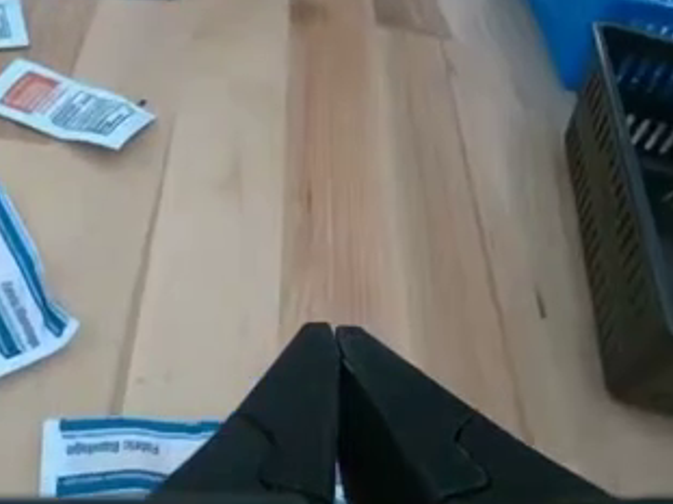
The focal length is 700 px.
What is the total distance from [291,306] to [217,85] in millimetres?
109

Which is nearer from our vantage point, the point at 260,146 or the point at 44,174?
the point at 44,174

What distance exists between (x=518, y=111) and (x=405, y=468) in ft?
0.906

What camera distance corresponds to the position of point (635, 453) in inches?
8.84

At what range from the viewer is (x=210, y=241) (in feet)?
0.767

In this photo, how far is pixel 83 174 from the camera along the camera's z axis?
23.7 centimetres

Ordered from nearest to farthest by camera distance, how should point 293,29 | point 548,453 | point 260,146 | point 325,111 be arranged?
point 548,453 → point 260,146 → point 325,111 → point 293,29

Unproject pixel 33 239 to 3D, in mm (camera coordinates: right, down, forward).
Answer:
(-96, -4, 216)

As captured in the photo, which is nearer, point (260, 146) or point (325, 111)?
point (260, 146)

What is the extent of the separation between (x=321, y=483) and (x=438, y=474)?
1.1 cm

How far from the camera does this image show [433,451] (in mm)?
69

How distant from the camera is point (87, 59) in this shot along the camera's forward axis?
0.275 metres

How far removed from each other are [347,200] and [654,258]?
0.103 meters

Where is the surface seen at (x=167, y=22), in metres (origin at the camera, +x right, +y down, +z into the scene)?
(-0.075, -0.101, 0.302)

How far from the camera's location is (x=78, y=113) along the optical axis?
0.252m

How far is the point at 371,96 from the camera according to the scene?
0.996ft

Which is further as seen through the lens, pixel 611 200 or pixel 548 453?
pixel 611 200

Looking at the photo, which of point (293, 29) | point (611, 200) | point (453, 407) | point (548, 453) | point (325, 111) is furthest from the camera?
point (293, 29)

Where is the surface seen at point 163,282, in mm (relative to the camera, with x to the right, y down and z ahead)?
(-55, 10, 218)

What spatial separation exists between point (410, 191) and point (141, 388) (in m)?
0.129

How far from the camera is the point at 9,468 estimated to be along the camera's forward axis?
0.172m

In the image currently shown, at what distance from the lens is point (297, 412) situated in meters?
0.076

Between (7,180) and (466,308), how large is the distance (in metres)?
0.161
